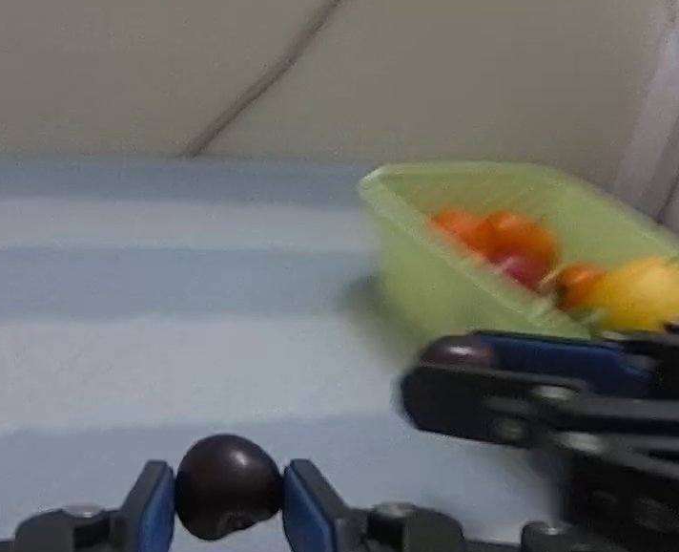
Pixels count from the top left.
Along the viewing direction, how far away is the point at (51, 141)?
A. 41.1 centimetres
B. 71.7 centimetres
A
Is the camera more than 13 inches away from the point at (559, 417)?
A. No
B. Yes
A
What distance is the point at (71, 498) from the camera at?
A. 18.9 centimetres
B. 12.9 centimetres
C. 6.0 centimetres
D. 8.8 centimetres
A
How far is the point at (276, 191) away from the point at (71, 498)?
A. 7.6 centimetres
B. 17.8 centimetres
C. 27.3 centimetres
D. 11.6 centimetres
C
